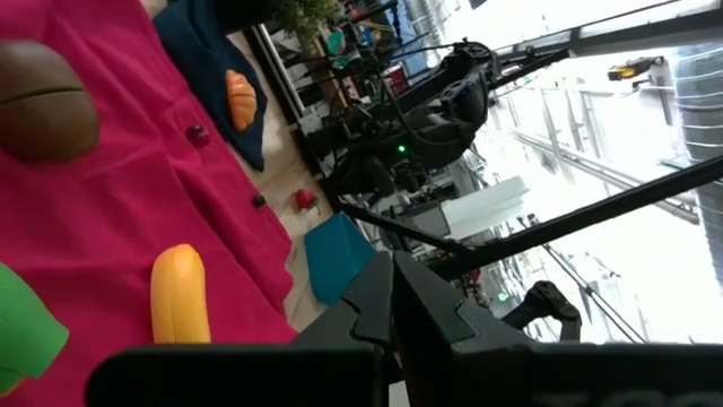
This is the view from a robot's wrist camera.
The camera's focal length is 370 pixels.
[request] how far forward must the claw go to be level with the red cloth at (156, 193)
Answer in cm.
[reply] 17.0 centimeters
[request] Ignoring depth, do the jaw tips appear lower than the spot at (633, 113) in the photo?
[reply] yes
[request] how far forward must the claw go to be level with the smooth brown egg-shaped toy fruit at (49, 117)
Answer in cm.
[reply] 9.3 centimeters
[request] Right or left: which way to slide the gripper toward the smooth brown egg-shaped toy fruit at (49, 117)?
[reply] left
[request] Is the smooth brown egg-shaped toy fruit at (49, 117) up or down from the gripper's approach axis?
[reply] up
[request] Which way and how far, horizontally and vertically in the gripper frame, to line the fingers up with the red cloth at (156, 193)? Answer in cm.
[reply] left by 17.1 centimeters, then down by 3.1 centimeters
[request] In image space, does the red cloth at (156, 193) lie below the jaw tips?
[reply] no
